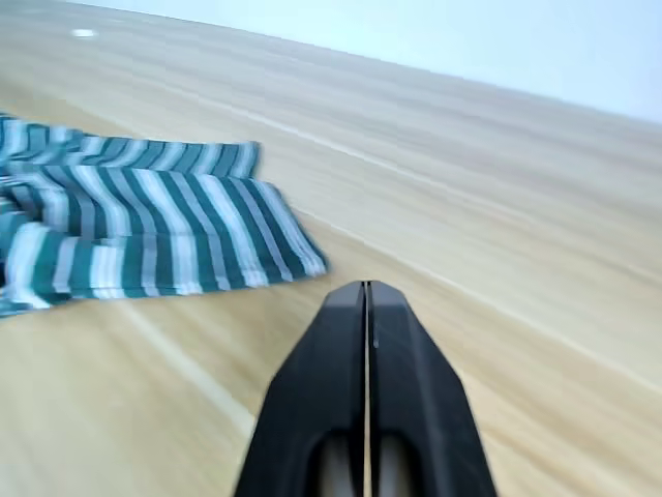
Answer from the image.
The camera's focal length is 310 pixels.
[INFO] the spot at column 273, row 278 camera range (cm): 20.5
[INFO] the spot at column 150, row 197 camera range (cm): 25.1
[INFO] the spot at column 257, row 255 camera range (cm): 21.8
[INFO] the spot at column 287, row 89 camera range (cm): 46.7
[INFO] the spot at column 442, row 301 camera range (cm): 20.2
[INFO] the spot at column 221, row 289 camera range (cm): 19.6
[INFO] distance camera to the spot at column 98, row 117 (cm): 37.1
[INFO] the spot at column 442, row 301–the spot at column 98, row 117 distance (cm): 43.6
